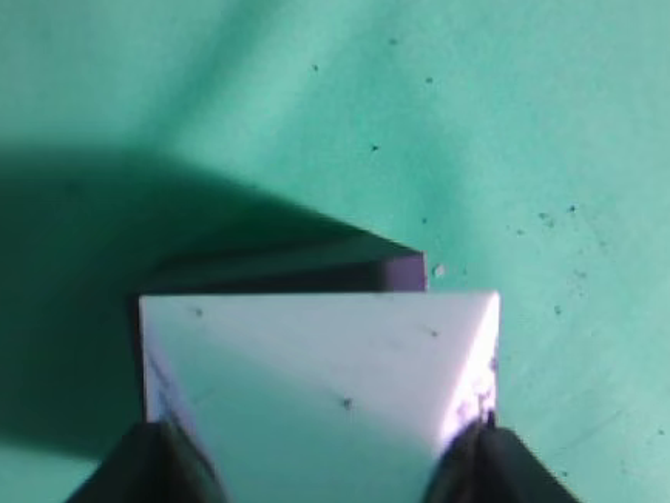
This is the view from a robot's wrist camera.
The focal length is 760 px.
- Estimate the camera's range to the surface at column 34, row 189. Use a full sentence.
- The range from the camera to the surface at column 34, row 189 is 19.7 cm.
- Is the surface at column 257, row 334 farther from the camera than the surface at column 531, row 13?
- No.
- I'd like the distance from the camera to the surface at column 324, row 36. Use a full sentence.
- The picture puts the surface at column 324, row 36 at a depth of 20.6 cm.
